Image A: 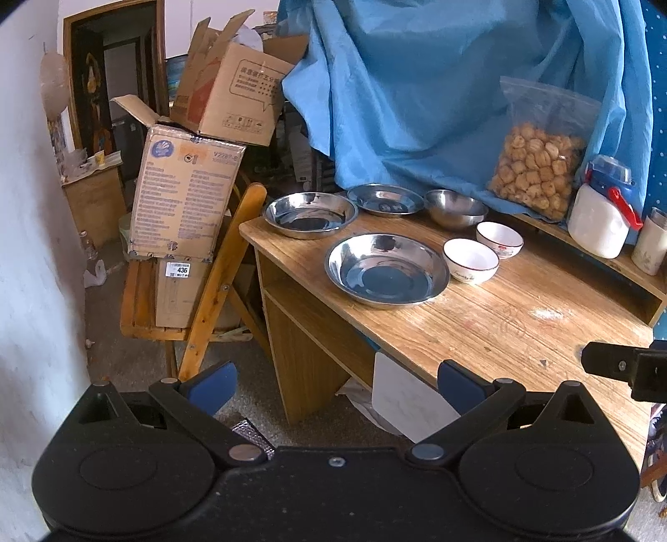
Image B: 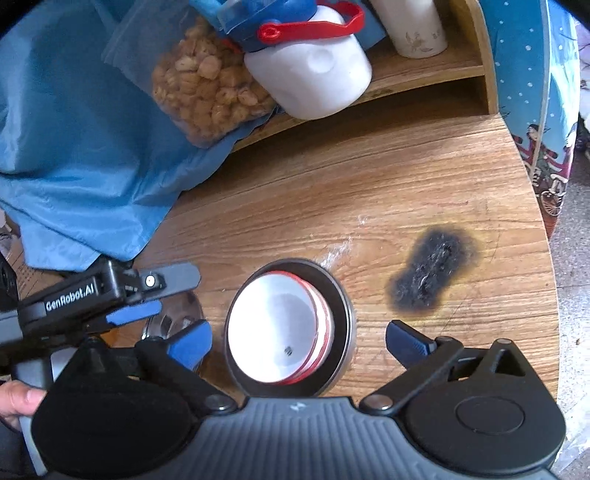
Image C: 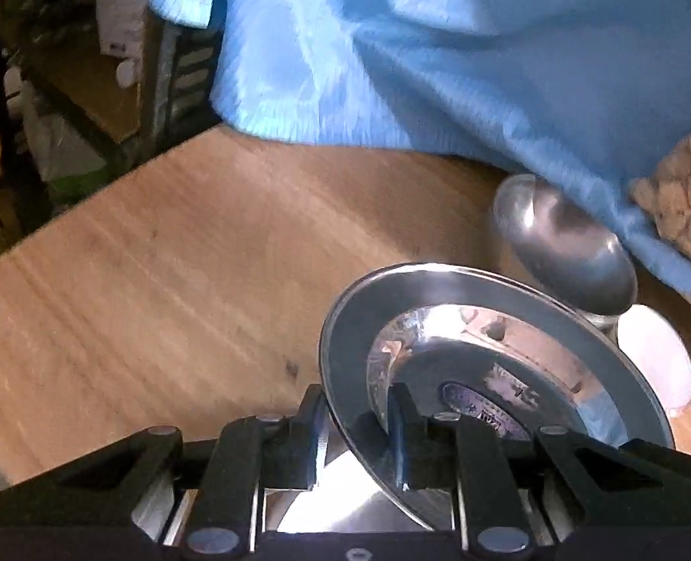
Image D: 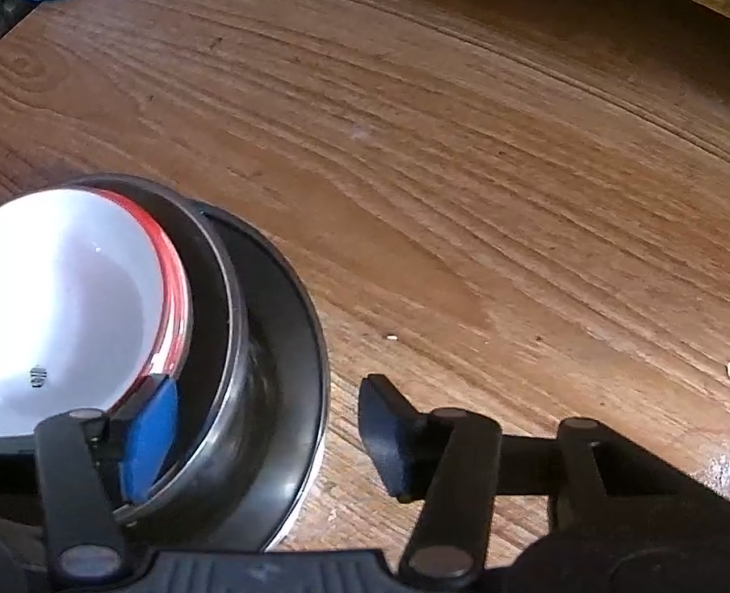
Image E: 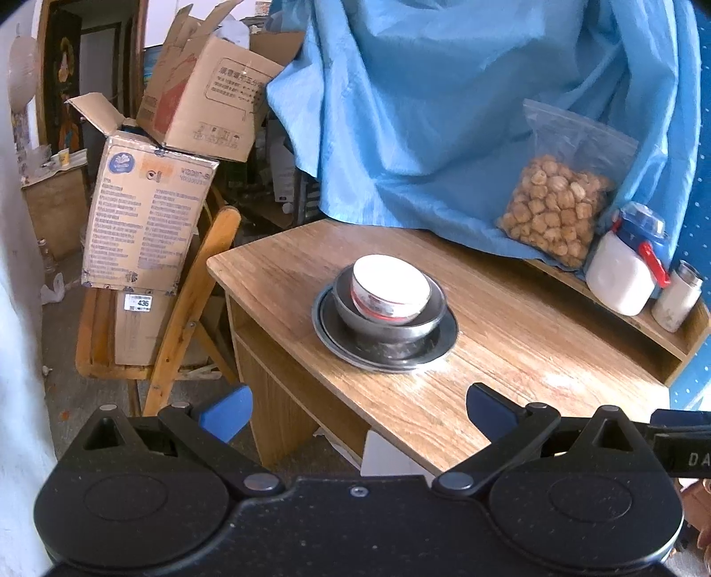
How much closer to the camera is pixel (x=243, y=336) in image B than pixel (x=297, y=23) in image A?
32 cm

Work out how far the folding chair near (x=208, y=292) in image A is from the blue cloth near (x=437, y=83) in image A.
69 cm

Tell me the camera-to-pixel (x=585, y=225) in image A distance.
38 cm

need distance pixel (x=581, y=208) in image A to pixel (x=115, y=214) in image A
267 cm

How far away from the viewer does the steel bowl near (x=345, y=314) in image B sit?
19 cm

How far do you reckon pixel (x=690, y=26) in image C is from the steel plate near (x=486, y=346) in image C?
33 cm

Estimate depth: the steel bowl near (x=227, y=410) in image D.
16 cm

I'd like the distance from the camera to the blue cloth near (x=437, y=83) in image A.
51 cm

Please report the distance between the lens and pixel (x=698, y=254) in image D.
23 cm

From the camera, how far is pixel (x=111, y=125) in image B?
37 cm

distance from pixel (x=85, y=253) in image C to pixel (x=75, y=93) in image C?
23 cm

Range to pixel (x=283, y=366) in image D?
19 cm

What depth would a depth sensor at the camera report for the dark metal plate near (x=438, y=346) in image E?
36 cm

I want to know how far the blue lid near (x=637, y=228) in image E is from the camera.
34 cm

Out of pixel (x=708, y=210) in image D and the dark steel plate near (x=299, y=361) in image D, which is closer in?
The dark steel plate near (x=299, y=361) in image D

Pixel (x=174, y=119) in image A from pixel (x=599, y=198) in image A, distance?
93 cm

